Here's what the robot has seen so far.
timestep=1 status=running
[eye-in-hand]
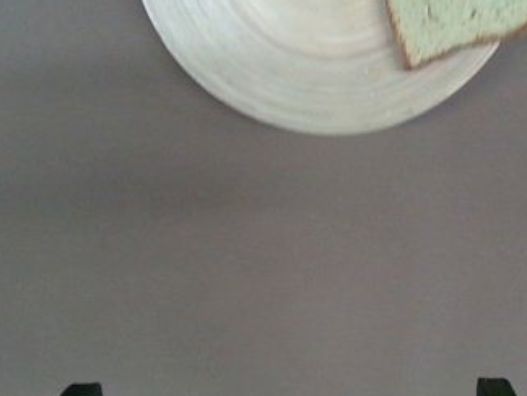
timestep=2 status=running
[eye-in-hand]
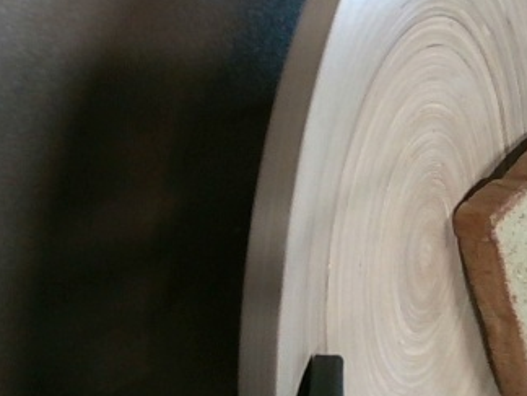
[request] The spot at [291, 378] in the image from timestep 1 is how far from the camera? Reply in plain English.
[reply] That's 64.8 centimetres.
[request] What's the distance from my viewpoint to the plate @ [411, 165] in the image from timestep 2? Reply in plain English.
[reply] The camera is 22.8 centimetres from the plate @ [411, 165] in the image from timestep 2.
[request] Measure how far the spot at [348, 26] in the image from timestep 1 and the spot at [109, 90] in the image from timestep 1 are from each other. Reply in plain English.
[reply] Roughly 21.3 centimetres in a straight line.
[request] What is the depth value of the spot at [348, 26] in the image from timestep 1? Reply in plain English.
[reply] The depth is 49.9 centimetres.
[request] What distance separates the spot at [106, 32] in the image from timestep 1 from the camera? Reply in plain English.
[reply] Its depth is about 53.7 centimetres.
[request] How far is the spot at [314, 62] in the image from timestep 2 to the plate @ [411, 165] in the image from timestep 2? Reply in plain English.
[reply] Straight line: 12.1 centimetres.
